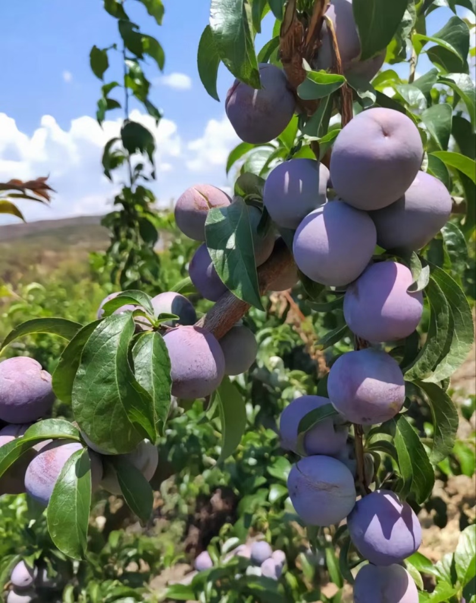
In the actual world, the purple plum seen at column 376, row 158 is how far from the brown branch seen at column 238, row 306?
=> approximately 5.2 in
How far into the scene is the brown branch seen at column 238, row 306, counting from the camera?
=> approximately 19.2 in
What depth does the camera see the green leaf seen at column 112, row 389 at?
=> approximately 17.3 in
